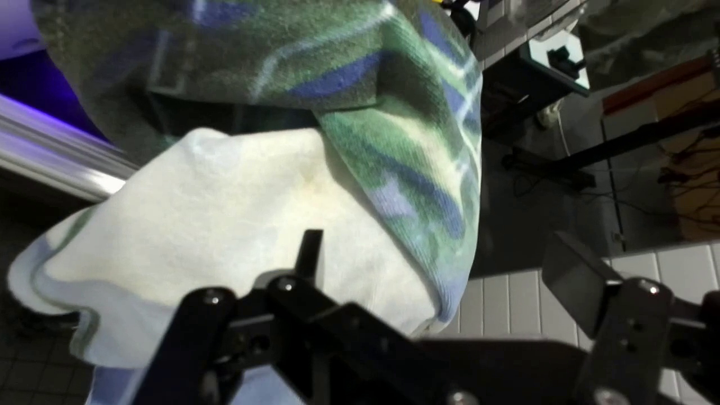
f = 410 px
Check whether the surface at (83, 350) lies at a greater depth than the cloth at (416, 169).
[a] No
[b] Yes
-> b
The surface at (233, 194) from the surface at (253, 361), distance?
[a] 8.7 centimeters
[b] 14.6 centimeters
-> a
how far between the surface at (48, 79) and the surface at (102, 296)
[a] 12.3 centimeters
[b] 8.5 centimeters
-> a
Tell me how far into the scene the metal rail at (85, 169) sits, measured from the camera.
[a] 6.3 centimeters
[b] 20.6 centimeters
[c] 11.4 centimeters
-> b
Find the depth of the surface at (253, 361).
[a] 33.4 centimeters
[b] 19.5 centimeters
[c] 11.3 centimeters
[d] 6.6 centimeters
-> c
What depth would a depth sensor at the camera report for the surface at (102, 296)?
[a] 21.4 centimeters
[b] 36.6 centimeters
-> a
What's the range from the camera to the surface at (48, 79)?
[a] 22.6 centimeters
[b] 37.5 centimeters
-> a
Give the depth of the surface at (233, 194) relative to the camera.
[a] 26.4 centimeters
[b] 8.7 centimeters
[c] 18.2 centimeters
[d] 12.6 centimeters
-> c
